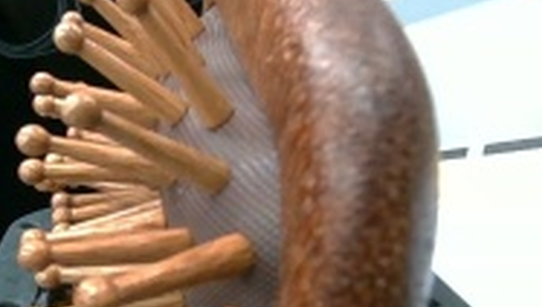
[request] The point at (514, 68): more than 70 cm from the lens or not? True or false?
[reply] true
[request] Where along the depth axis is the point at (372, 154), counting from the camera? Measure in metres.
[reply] 0.06 m
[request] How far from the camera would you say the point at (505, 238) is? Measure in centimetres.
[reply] 40 cm
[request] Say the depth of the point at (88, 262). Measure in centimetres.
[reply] 8 cm
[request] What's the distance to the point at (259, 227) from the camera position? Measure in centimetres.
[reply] 7 cm
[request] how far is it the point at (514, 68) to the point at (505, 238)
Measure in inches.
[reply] 45 in
